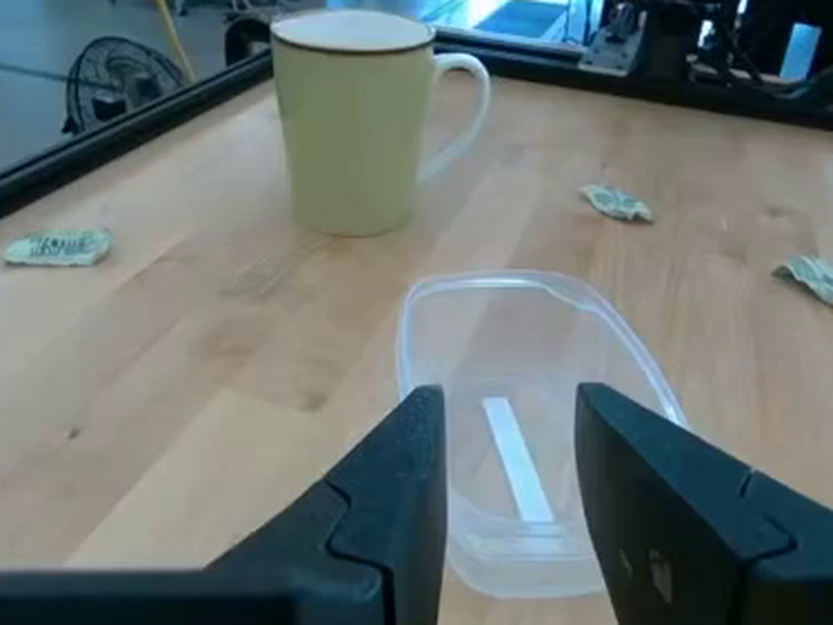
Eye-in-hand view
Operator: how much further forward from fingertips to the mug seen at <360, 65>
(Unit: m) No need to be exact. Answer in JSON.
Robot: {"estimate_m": 0.30}
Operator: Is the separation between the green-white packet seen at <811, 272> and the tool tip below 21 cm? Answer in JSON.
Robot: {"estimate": false}
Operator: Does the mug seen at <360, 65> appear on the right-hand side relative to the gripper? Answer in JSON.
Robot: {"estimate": false}
